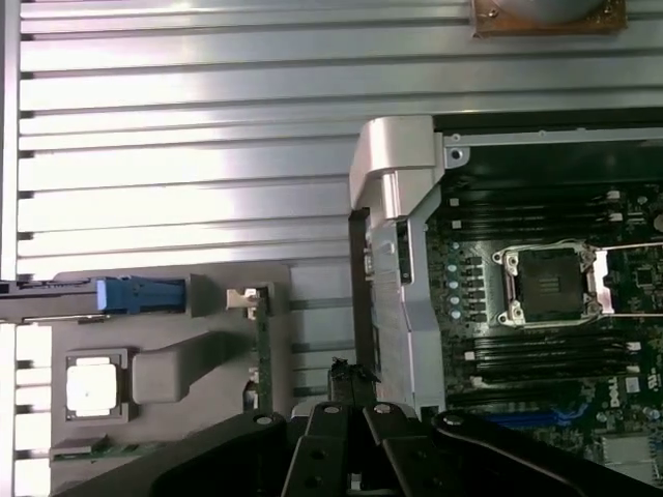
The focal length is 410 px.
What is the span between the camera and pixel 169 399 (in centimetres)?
23.2

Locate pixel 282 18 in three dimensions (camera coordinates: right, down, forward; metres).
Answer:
(-0.049, -0.240, 0.413)

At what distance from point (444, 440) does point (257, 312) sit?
0.719 feet

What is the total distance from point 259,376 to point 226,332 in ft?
0.313

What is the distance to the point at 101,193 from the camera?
0.391 meters

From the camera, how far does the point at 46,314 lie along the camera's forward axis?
22.5cm

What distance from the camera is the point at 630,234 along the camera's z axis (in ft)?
1.237

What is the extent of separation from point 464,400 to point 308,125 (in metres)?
0.294

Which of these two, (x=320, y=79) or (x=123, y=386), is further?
(x=320, y=79)

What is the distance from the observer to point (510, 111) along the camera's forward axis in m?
0.408

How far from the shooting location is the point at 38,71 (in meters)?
0.404

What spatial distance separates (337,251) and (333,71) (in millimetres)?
181

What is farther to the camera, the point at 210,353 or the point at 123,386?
the point at 123,386

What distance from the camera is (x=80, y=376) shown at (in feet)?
1.152

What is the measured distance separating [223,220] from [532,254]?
0.290 meters

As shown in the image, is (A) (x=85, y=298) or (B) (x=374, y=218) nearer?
(A) (x=85, y=298)

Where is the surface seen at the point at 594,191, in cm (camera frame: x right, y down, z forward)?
(24.5, -5.8, 37.5)

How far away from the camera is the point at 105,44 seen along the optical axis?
40.7 cm

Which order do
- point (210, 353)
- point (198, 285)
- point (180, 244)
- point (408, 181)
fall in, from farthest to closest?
point (180, 244), point (198, 285), point (210, 353), point (408, 181)

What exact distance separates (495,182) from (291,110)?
0.205 meters

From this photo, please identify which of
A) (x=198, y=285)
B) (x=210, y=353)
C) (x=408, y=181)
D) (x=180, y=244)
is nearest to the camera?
(x=408, y=181)

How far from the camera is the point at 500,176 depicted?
1.103 feet

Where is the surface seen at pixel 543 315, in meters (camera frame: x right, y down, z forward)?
(0.193, 0.056, 0.367)
